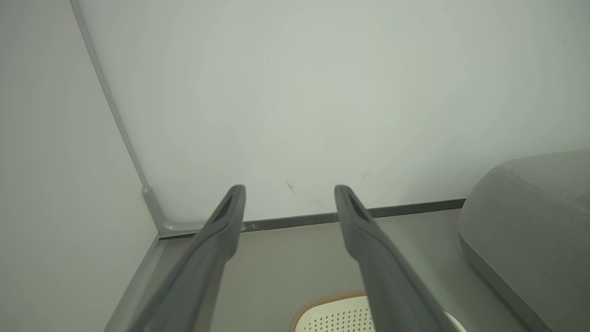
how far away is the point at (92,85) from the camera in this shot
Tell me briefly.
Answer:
The depth is 0.582 m.
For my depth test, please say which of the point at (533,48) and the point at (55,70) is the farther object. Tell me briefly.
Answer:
The point at (533,48).
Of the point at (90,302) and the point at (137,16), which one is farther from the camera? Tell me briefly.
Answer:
That's the point at (137,16).
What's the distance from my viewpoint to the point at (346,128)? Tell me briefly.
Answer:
The point at (346,128) sits about 0.746 m away.
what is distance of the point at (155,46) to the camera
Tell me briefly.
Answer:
Around 0.606 m.
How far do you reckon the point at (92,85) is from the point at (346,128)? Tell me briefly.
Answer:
Roughly 0.744 m in a straight line.
